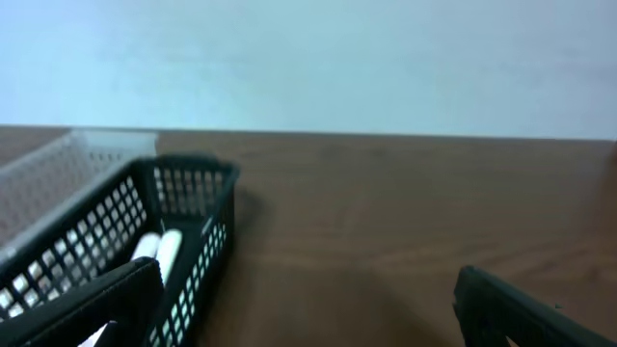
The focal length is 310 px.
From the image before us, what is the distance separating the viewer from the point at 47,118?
0.638 m

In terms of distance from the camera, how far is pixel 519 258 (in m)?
0.334

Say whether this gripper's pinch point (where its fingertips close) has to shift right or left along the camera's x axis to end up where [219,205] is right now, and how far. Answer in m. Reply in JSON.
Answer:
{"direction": "left", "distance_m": 0.078}

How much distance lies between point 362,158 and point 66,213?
412 millimetres

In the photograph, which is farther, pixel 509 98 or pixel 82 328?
pixel 509 98

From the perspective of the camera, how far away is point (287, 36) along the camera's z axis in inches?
20.62

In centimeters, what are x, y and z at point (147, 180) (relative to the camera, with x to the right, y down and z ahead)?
(-17.9, 1.0, 35.3)

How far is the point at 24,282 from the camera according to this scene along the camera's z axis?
8.82 inches

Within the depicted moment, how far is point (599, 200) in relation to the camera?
0.427m

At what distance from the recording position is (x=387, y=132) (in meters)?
0.612

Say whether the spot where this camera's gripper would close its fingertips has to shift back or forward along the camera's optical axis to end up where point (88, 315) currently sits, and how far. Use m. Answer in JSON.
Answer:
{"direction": "back", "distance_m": 0.027}

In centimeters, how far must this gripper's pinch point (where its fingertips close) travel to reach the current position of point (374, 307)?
22.0

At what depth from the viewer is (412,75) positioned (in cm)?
54.9

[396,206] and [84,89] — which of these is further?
[84,89]

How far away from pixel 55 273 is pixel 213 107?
41.2cm

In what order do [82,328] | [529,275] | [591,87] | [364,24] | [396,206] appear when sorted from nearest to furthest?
[82,328] < [529,275] < [396,206] < [364,24] < [591,87]

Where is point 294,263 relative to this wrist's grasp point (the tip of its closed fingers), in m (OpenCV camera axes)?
(-0.011, 0.062, 0.237)

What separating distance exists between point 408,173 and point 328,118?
0.635 feet

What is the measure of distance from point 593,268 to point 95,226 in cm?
49.9

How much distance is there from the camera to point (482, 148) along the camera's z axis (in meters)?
0.563

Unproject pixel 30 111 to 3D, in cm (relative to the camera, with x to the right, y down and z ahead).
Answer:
(-56.1, -12.4, 63.2)

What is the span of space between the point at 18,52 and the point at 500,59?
85.6 centimetres

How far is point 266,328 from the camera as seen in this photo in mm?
268

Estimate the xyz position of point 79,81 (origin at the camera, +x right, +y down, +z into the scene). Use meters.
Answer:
(-0.430, -0.173, 0.589)

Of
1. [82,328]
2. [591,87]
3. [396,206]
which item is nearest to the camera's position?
[82,328]

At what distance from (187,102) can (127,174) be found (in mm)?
300
